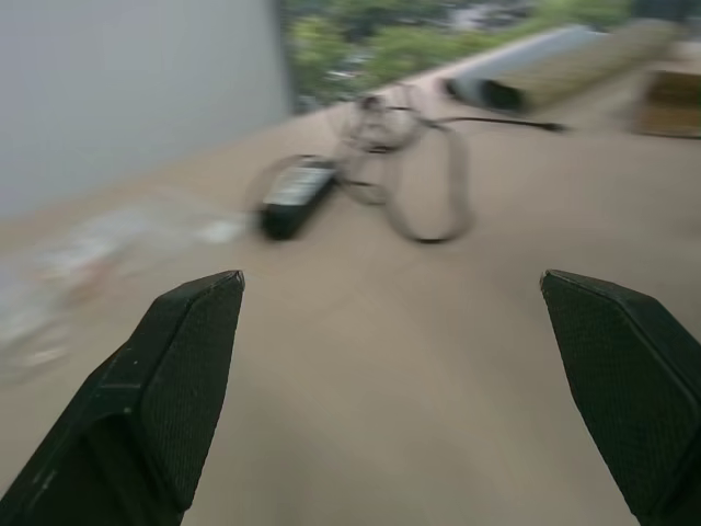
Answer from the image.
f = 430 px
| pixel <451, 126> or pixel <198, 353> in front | pixel <198, 353> |
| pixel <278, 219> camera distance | 15.6 inches |
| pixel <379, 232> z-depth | 15.9 inches |
